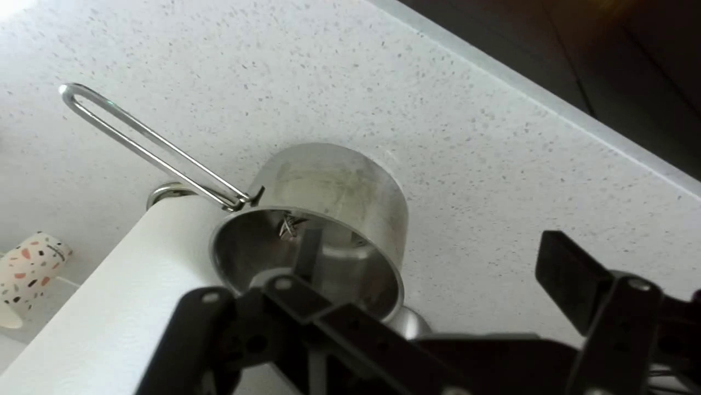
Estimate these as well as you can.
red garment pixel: Not in the image
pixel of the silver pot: column 344, row 181
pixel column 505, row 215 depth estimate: 0.38 m
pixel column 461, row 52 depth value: 0.29 m
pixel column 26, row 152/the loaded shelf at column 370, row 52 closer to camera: Not in the image
